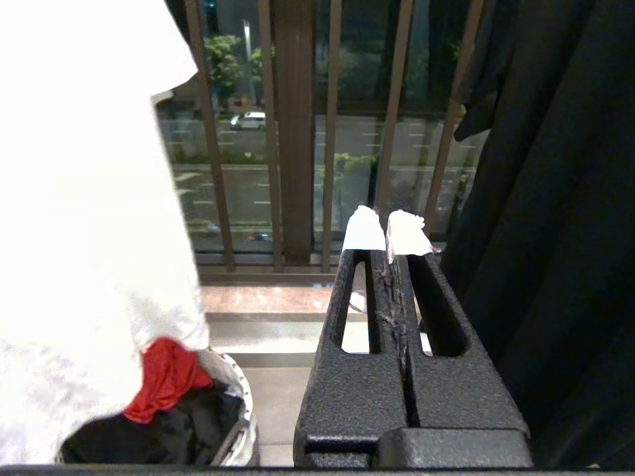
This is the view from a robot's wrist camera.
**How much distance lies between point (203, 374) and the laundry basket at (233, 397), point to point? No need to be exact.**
9 cm

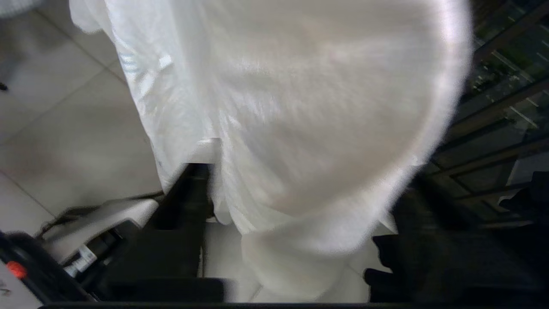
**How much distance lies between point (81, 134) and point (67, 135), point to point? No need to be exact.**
5 cm

